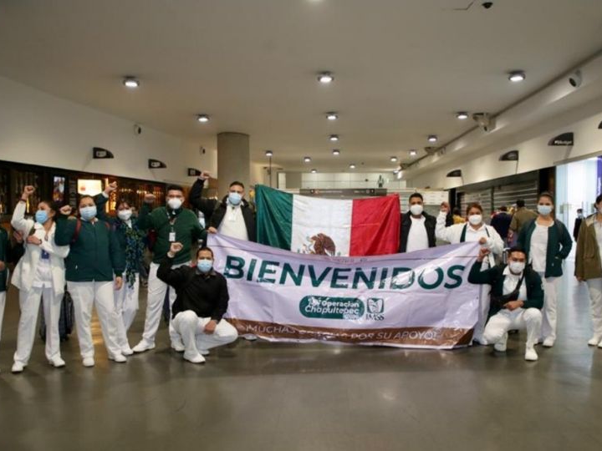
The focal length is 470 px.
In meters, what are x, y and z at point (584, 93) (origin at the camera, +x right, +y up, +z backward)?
(5.96, 2.77, -9.68)

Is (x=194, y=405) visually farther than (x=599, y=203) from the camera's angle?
No

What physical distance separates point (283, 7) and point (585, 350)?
5.66 m

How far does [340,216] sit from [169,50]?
15.5 ft

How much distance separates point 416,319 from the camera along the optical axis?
4.91 meters

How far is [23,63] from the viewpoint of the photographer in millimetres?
9013

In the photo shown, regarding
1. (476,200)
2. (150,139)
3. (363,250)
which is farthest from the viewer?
(476,200)

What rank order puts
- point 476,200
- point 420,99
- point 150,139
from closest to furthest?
point 420,99
point 150,139
point 476,200

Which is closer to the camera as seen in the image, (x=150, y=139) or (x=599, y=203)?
(x=599, y=203)

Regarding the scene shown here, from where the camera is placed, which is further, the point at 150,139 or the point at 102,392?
the point at 150,139

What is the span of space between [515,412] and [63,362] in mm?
3943

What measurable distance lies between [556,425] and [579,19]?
6300mm

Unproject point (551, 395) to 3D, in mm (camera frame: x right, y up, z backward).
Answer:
(1943, -1319, -3573)

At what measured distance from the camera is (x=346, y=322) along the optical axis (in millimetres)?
4927

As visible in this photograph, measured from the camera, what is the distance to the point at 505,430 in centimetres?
299

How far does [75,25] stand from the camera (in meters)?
7.12

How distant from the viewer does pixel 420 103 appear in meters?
12.0

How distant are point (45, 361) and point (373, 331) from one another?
3.28m

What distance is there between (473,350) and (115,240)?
379 cm

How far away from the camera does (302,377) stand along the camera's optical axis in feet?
13.2

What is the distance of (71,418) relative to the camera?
3280 millimetres

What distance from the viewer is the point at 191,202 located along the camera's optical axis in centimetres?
567

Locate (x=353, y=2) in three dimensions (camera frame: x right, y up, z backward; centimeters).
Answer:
(71, 303, -630)
